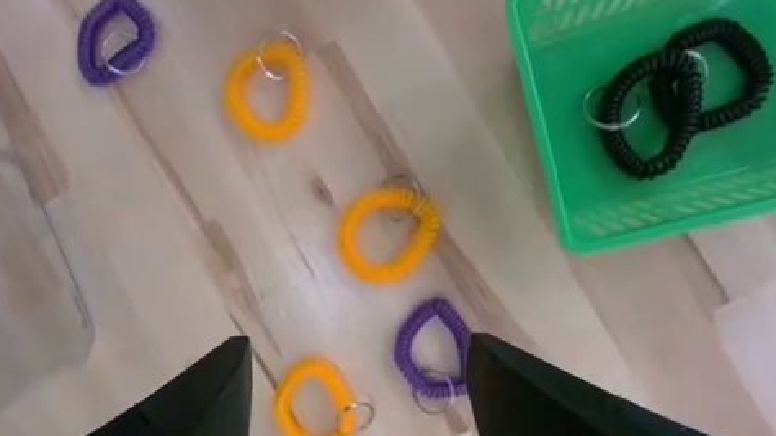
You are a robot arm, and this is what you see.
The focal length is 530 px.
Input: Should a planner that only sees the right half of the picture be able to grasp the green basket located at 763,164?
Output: Yes
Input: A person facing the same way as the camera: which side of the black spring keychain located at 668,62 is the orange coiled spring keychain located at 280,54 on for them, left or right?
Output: Left
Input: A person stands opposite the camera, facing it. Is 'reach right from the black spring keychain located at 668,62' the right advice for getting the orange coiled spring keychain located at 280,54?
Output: Yes
